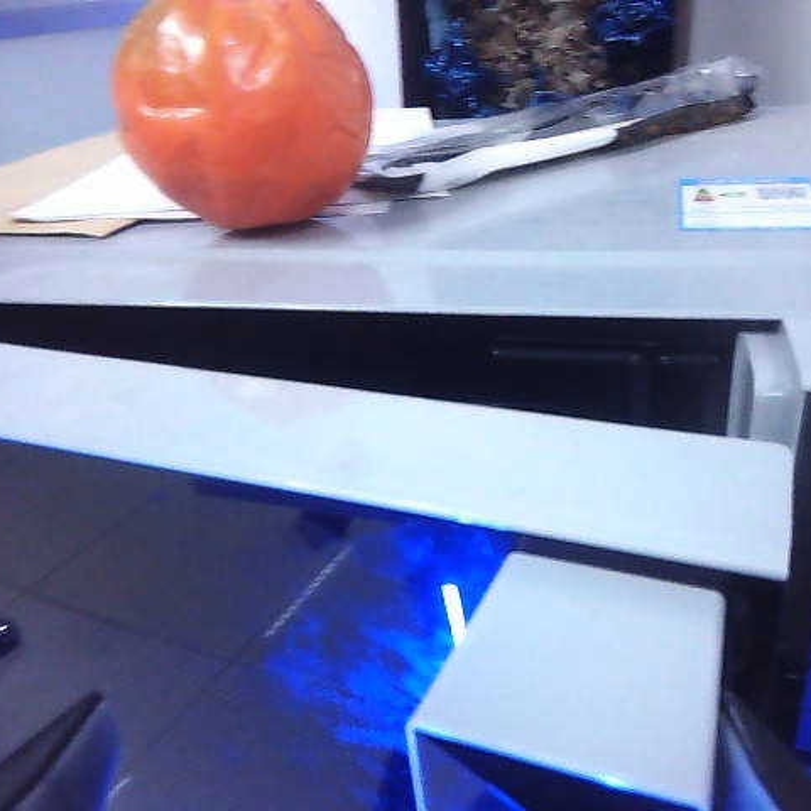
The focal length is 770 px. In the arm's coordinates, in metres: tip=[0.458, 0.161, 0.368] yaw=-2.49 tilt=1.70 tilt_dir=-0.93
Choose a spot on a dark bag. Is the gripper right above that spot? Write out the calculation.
Dark bag: at (573, 119)
Where the gripper would land: (409, 702)
Error right in the image ≈ 0.048 m
Error up in the image ≈ 0.303 m
Image right, in the arm's axes = (cos(yaw), sin(yaw)) = (cos(-2.49), sin(-2.49)) = (-0.795, -0.606)
Image up, in the arm's axes = (-sin(yaw), cos(yaw)) = (0.606, -0.795)
Move = error right · image right + error up · image up = 0.048 · (-0.795, -0.606) + 0.303 · (0.606, -0.795) = (0.145, -0.270) m
Goal = tip + move = (0.458, 0.161) + (0.145, -0.270) = (0.603, -0.109) m
Length of the move = √(0.145² + (-0.270)²) = 0.306 m
Lined up (within 0.02 m)? 0.306 ≥ 0.02, so no
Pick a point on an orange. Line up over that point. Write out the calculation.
Orange: at (244, 110)
Where the gripper would land: (409, 702)
Error right in the image ≈ -0.058 m
Error up in the image ≈ 0.158 m
Image right, in the arm's axes = (cos(yaw), sin(yaw)) = (cos(-2.49), sin(-2.49)) = (-0.795, -0.606)
Image up, in the arm's axes = (-sin(yaw), cos(yaw)) = (0.606, -0.795)
Move = error right · image right + error up · image up = -0.058 · (-0.795, -0.606) + 0.158 · (0.606, -0.795) = (0.142, -0.090) m
Goal = tip + move = (0.458, 0.161) + (0.142, -0.090) = (0.600, 0.071) m
Length of the move = √(0.142² + (-0.090)²) = 0.168 m
Lined up before the move (within 0.02 m)? 0.168 ≥ 0.02, so no
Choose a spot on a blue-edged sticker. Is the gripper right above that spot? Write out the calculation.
Blue-edged sticker: at (757, 203)
Where the gripper would land: (409, 702)
Error right in the image ≈ 0.102 m
Error up in the image ≈ 0.203 m
Image right, in the arm's axes = (cos(yaw), sin(yaw)) = (cos(-2.49), sin(-2.49)) = (-0.795, -0.606)
Image up, in the arm's axes = (-sin(yaw), cos(yaw)) = (0.606, -0.795)
Move = error right · image right + error up · image up = 0.102 · (-0.795, -0.606) + 0.203 · (0.606, -0.795) = (0.042, -0.223) m
Goal = tip + move = (0.458, 0.161) + (0.042, -0.223) = (0.500, -0.062) m
Length of the move = √(0.042² + (-0.223)²) = 0.227 m
Lined up (within 0.02 m)? 0.227 ≥ 0.02, so no
